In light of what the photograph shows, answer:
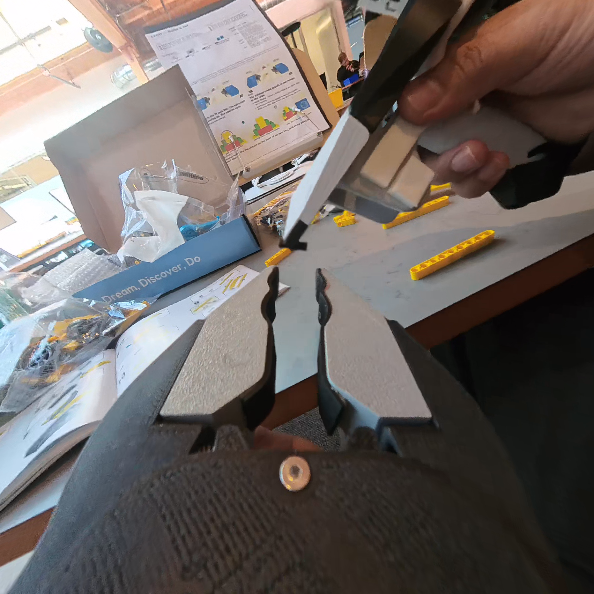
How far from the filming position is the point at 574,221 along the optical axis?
185mm

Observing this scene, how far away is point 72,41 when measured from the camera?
165.40 inches

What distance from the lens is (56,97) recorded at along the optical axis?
4.61m

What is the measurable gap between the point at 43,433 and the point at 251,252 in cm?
27.7

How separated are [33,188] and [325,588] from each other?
18.973ft

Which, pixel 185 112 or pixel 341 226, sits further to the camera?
pixel 185 112

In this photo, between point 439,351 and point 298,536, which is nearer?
point 298,536

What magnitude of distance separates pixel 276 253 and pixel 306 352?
175mm

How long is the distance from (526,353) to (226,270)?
13.45 inches

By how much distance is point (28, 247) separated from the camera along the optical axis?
3.61 metres

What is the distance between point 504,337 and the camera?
0.23m

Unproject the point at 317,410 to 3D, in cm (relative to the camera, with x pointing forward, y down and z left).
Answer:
(90.5, 39.4, -7.2)

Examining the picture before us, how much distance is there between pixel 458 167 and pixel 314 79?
2.158 feet

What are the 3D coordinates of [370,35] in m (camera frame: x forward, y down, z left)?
(1.580, -1.634, -0.454)

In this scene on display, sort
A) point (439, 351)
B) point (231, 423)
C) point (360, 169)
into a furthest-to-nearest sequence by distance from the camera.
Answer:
point (439, 351), point (360, 169), point (231, 423)

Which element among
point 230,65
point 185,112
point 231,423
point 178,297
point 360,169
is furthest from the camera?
point 230,65

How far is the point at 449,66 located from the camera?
0.11 m

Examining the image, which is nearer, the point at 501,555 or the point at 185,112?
the point at 501,555

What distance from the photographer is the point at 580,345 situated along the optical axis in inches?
7.43

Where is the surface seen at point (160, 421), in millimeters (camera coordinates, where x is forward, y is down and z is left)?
(63, 30, 33)

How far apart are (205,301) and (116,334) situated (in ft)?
0.35

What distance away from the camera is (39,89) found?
4496 millimetres

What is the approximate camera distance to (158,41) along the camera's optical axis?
623 mm
